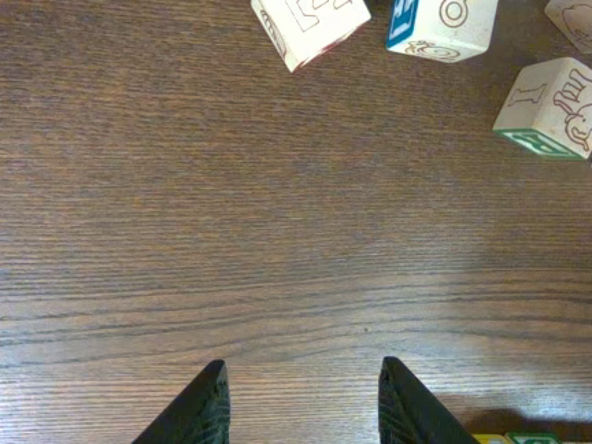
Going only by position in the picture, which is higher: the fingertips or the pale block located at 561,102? In the picture, the pale block located at 561,102 appears higher than the fingertips.
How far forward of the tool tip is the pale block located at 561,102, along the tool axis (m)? It's 0.11 m.
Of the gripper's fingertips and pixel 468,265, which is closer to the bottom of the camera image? The gripper's fingertips are nearer the bottom of the camera image than pixel 468,265.
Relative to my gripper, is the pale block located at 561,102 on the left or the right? Right, that's it.
